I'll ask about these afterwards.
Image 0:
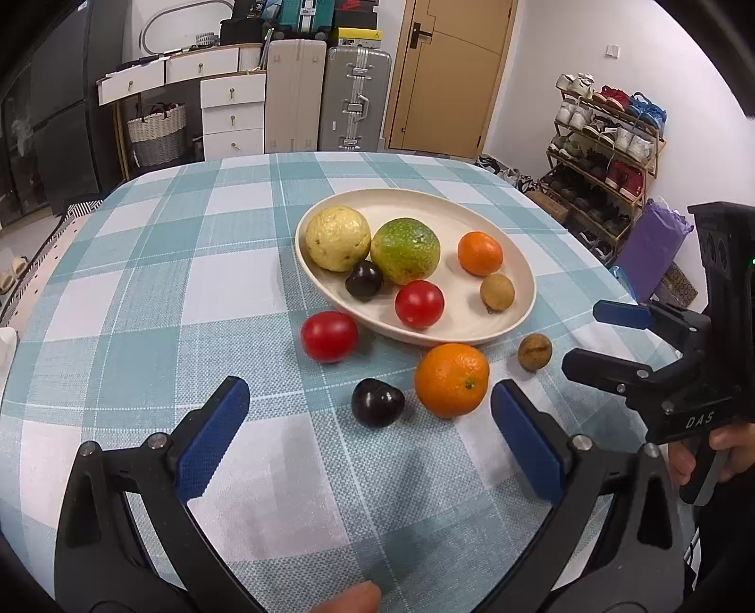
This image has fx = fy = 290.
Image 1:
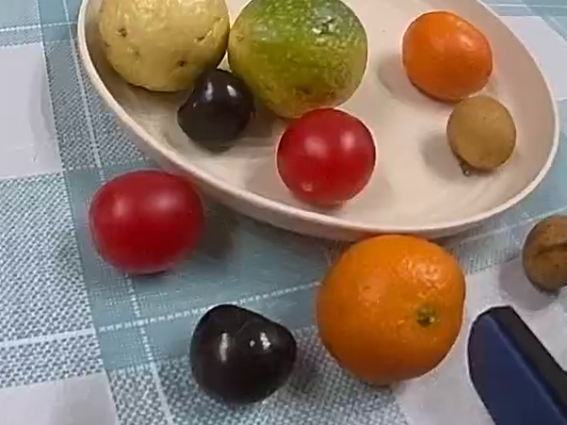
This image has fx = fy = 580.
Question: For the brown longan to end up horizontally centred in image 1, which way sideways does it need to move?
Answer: left

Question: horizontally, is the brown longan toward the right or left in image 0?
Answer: right

